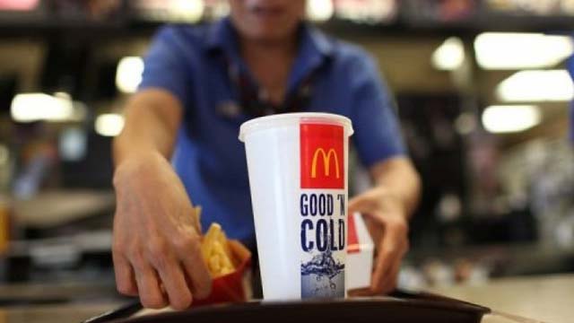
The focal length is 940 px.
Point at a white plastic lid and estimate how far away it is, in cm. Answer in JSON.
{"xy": [293, 122], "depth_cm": 80.4}
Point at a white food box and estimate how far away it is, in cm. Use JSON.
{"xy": [359, 254], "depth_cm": 95.8}
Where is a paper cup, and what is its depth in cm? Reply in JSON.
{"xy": [299, 201], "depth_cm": 79.9}
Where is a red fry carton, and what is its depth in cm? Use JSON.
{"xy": [231, 280], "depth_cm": 89.6}
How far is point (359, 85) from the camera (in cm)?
135.5
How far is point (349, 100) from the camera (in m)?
1.340
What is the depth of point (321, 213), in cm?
79.7
